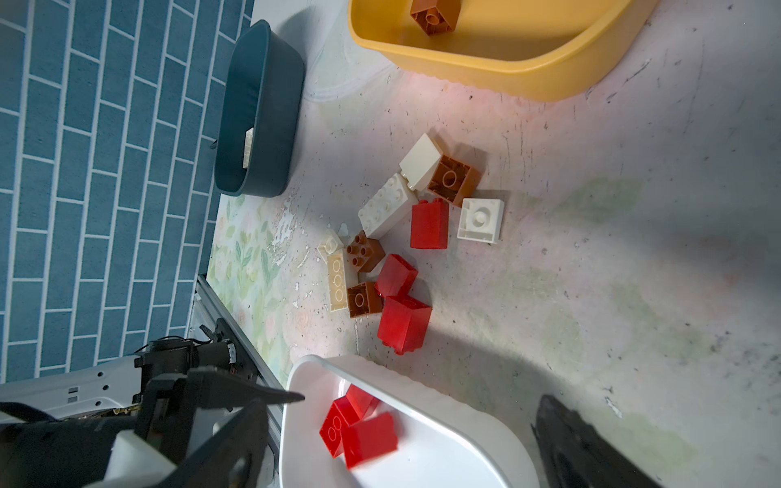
To put the dark teal rounded plastic tub at column 264, row 85 where the red lego at column 405, row 312 is, should it go right or left in the photo?
Answer:
right
Would the cream oblong plastic brick at column 391, row 202 remain out of reach after the fingertips travel 40 cm straight toward it? Return a boolean.
Answer:
false
To line up with the white tub at column 465, row 438, does the gripper go right or left?
Answer:
right
To get to the dark teal rounded plastic tub at column 264, row 85, which way along the depth axis does the white tub at column 465, row 438 move, closer to the camera or farther from it?
Answer:
farther
Assess: does a 6.5 cm forward motion of the gripper take the fingertips past the red lego at column 405, row 312? Return a boolean.
Answer:
false
Which way, up or down in the image, would the white tub at column 465, row 438 have to slide to end up at the red lego at column 405, row 312?
Answer:
up
